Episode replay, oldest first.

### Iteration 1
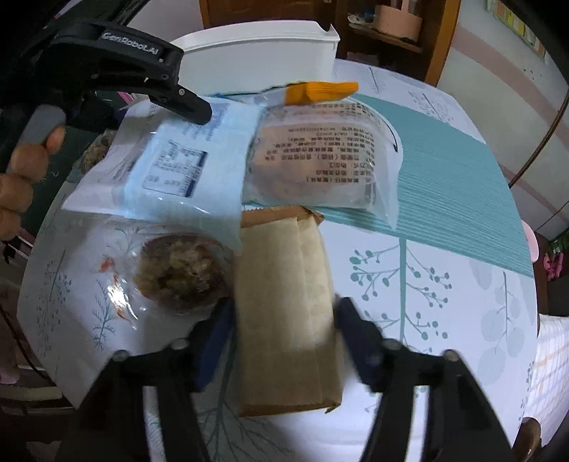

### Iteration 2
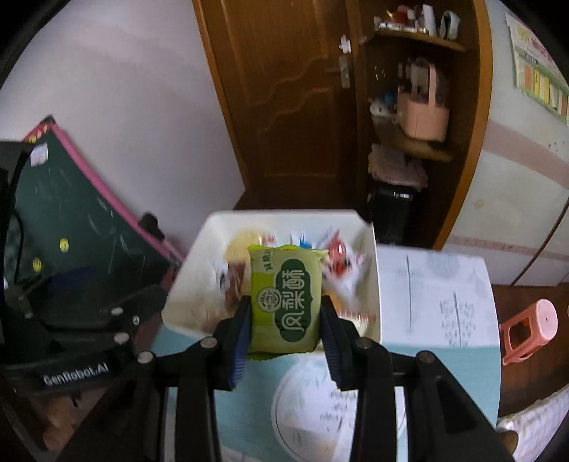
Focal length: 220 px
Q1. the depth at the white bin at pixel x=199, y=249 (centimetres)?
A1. 38.6 centimeters.

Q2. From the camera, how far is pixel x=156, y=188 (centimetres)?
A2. That's 86.1 centimeters.

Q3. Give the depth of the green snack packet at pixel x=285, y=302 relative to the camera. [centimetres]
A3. About 10.8 centimeters.

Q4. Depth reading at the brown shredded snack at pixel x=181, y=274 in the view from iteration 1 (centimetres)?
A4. Approximately 10.3 centimeters.

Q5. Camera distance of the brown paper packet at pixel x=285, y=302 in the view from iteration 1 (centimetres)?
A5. The brown paper packet at pixel x=285, y=302 in the view from iteration 1 sits about 10.7 centimeters away.

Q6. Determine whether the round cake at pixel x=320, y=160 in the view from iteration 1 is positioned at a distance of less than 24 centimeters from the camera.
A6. yes

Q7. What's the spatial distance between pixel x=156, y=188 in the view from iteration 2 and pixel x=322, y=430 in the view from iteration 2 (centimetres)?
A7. It's about 105.4 centimeters.

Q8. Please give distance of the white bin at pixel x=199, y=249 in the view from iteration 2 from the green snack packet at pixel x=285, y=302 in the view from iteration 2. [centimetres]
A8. Roughly 32.2 centimeters in a straight line.

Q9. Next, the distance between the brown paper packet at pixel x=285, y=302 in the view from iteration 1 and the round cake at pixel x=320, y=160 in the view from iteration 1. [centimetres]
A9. I get 8.2 centimeters.

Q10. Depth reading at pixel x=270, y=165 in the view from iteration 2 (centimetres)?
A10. I'd say 147.9 centimeters.

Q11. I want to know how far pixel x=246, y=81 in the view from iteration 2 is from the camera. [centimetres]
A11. Estimated at 102.7 centimeters.

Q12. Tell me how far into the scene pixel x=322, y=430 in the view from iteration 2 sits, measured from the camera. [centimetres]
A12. Approximately 21.8 centimeters.

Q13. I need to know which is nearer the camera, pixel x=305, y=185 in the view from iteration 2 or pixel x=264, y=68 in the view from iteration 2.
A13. It looks like pixel x=264, y=68 in the view from iteration 2 is nearer.

